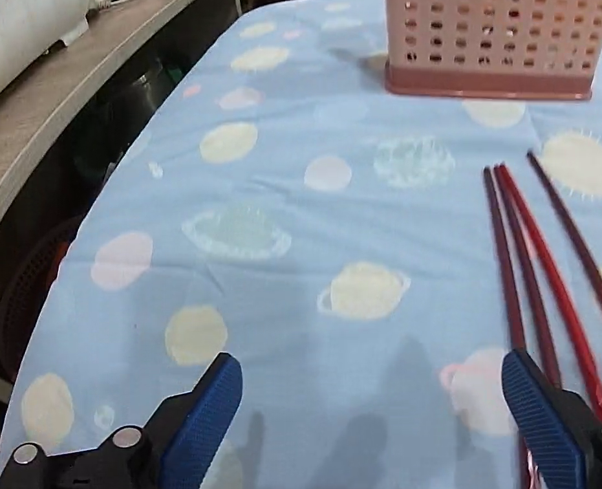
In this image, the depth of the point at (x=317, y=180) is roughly 9.8 inches.
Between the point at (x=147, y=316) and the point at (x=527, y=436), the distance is 7.6 inches.
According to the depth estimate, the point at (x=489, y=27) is 9.3 inches from the camera.
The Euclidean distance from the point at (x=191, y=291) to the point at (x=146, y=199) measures 3.7 inches.
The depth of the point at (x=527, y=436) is 3.4 inches.
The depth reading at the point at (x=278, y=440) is 6.2 inches.
